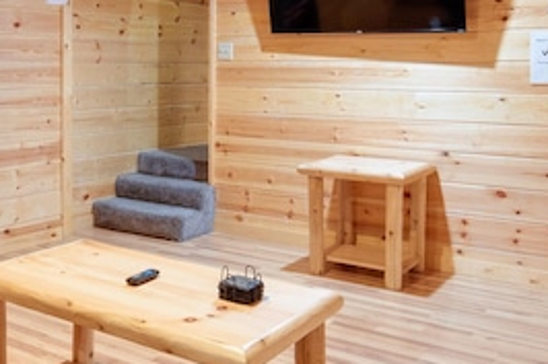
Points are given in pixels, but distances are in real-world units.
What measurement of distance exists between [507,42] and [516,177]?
76 centimetres

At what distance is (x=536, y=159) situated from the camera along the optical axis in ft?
14.8

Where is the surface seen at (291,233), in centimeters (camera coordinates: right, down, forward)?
(11, 36, 531)

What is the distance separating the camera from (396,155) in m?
4.91

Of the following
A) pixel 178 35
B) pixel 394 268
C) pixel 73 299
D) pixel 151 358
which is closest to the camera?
pixel 73 299

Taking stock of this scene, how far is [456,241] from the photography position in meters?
4.74

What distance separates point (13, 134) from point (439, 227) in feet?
8.91

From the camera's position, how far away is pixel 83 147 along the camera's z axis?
5551 millimetres

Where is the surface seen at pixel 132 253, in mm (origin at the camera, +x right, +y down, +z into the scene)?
(-507, 259, 2678)

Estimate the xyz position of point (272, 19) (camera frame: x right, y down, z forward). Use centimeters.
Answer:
(-2, -108, 514)

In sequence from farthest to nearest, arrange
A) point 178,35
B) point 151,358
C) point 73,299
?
point 178,35 → point 151,358 → point 73,299

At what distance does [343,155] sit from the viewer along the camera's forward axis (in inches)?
199

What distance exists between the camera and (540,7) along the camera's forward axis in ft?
14.6

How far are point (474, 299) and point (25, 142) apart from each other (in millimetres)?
2875

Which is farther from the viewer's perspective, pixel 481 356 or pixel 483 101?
pixel 483 101

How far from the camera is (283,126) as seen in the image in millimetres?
5302

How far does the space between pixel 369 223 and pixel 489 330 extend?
4.50 ft

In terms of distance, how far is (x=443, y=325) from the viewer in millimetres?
3806

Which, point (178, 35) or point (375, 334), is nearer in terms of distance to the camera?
point (375, 334)

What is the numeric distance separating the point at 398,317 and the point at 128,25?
3.27m

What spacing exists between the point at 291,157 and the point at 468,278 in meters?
1.38

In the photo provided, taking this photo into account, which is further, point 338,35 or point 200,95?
point 200,95

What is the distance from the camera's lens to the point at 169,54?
6.43m
